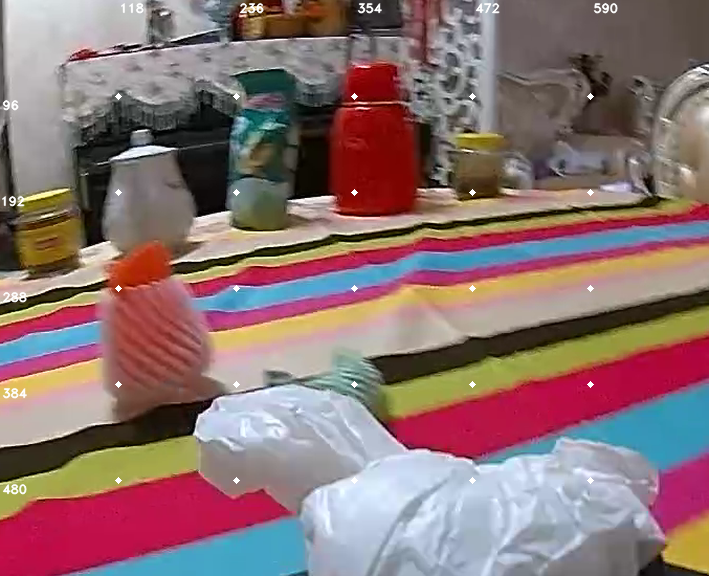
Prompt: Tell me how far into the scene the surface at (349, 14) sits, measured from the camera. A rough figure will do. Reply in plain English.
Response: In camera coordinates, the surface at (349, 14) has a depth of 2.8m.

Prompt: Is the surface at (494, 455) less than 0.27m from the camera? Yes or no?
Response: No

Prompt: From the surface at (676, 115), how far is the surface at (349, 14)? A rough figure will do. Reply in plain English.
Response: Taking depth into account, the surface at (676, 115) and the surface at (349, 14) are 1.8m apart.

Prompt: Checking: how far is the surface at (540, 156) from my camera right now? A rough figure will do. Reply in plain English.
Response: The depth at the surface at (540, 156) is 3.3m.

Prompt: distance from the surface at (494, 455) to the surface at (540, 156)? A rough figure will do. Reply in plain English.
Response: In the real scene, the surface at (494, 455) and the surface at (540, 156) are separated by 3.2m, point to point.

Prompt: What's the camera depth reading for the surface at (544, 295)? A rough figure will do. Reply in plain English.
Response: The z-distance from the camera to the surface at (544, 295) is 0.6m.

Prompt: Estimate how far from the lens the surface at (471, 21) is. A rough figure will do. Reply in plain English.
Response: From the lens, the surface at (471, 21) is about 2.5m away.

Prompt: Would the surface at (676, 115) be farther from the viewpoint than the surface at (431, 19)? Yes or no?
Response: No

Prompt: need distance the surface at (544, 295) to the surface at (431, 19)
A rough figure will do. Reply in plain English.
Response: The surface at (431, 19) lies at a distance from the surface at (544, 295) of about 2.5m.

